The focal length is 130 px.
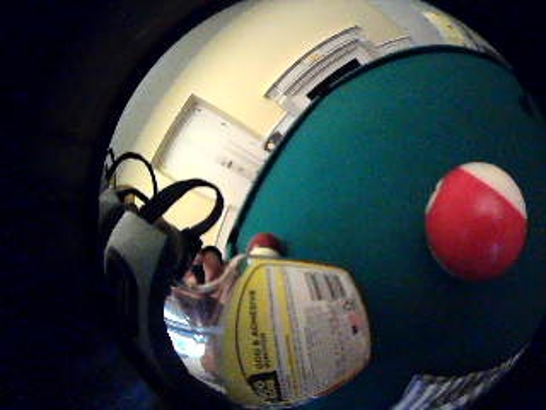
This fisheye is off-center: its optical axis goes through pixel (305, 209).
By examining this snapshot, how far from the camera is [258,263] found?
6.1 cm

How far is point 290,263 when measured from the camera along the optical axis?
0.07 meters

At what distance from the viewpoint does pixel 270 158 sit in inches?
29.21

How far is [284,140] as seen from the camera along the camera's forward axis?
75.3 centimetres
